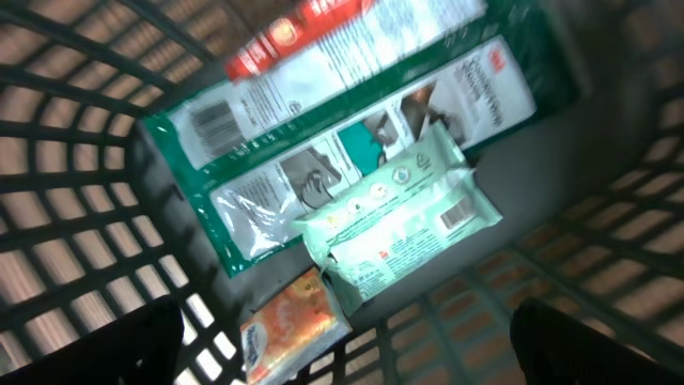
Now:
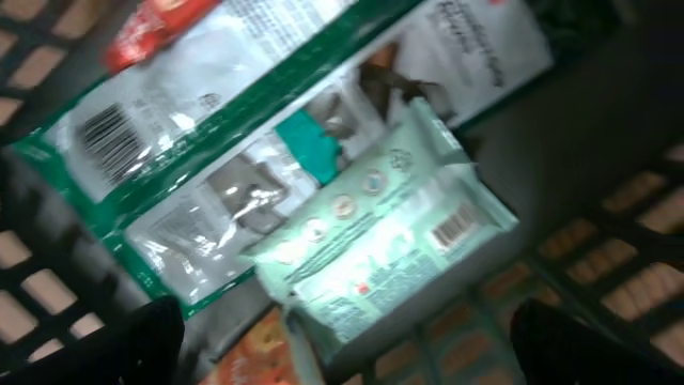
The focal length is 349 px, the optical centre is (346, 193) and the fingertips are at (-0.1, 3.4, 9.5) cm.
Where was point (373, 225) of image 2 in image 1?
[398, 206]
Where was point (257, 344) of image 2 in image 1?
[298, 291]
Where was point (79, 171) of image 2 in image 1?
[186, 145]
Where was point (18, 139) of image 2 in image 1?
[148, 116]
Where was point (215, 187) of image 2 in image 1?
[286, 169]
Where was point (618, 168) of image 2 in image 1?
[575, 188]
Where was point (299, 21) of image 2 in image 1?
[365, 64]
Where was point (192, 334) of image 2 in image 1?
[242, 286]
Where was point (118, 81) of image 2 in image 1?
[231, 85]
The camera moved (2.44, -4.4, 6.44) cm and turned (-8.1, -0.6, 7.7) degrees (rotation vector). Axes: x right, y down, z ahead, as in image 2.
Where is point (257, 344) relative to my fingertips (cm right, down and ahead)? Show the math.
Match in image 1: (298, 291)
Lens distortion: small
Without the rotation = (298, 291) rotated by (8.1, 0.6, -7.7) degrees = (313, 245)
Parallax in y = 245 − 344 = -99 px
Pixels from centre = 245 − 193 = 52 px
Depth = (focal length × move down − pixels from centre × move ahead) / parallax = (349 × (-4.4) − 52 × 6.44) / (-99) = (-1535.6 − 334.88) / (-99) = -1870.48 / (-99) = 18.9 cm
Right of the camera = (x − centre x) × depth / focal length = (257 − 346) × 18.9 / 349 = -4.8 cm
Down from the camera = (y − centre y) × depth / focal length = (344 − 193) × 18.9 / 349 = 8.2 cm
From the fingertips = (right, down, depth) − fingertips = (-4.8, 8.2, 18.9) − (-0.1, 3.4, 9.5) = (-4.7, 4.8, 9.4) cm
Is that point where the fingertips would close? no
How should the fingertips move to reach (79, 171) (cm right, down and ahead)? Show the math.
Match in image 1: (186, 145)
Lens distortion: small
Without the rotation = (186, 145) rotated by (8.1, 0.6, -7.7) degrees = (178, 116)
Parallax in x = 178 − 79 = 99 px
Pixels from centre = 178 − 346 = -168 px
Depth = (focal length × move right − pixels from centre × move ahead) / parallax = (349 × 2.44 − (-168) × 6.44) / 99 = (851.56 − (-1081.92)) / 99 = 1933.48 / 99 = 19.5 cm
Right of the camera ≈ -15.1 cm
Down from the camera ≈ -1.2 cm
From the fingertips = (right, down, depth) − fingertips = (-15.1, -1.2, 19.5) − (-0.1, 3.4, 9.5) = (-15.0, -4.6, 10.0) cm
Is that point where the fingertips would close? no
